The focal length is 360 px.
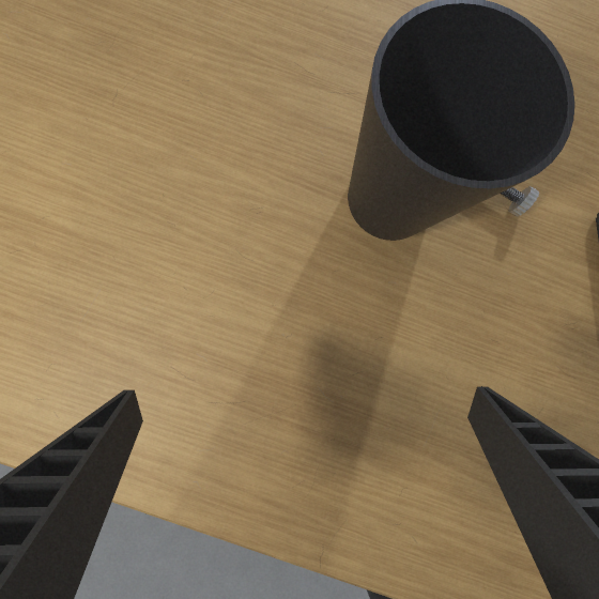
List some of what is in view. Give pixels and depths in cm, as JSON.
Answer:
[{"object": "bolt", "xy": [520, 199], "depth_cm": 23.9}, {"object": "cup", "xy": [456, 114], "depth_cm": 19.7}]

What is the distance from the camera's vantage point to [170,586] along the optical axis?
0.991m

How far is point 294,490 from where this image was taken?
0.702ft

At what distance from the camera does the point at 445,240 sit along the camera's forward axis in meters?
0.244

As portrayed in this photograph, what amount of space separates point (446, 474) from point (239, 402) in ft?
0.438

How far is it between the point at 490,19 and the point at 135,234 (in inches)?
8.36

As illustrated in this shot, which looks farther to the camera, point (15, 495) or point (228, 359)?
point (228, 359)

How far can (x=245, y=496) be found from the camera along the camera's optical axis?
212 mm

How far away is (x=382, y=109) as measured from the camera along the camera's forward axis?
0.139m

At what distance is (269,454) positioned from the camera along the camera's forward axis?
0.709ft

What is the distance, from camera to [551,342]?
0.239 m

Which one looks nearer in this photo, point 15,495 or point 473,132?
point 15,495

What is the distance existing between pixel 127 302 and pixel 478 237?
0.757 ft

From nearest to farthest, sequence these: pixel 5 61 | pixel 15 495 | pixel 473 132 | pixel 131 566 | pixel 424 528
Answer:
pixel 15 495 → pixel 473 132 → pixel 424 528 → pixel 5 61 → pixel 131 566

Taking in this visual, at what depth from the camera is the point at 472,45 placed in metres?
0.164

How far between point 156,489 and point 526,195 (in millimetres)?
289

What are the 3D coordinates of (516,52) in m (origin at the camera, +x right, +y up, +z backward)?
(0.094, 0.107, -0.158)

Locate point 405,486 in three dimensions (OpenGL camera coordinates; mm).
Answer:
(64, -112, -219)
